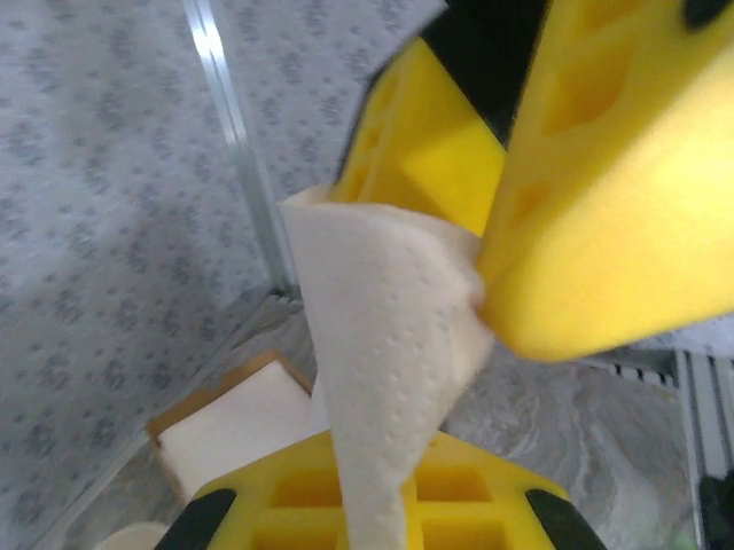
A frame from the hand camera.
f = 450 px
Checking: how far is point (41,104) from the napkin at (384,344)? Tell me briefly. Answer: About 0.636 m.
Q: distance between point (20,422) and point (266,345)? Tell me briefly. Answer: I'd say 0.363 m.
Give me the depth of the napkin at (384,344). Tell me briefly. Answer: Estimated at 0.056 m.
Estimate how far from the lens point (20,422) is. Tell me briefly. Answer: Depth: 0.544 m.
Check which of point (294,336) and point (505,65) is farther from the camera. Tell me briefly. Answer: Looks like point (294,336).
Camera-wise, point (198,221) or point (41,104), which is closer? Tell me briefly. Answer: Looks like point (41,104).
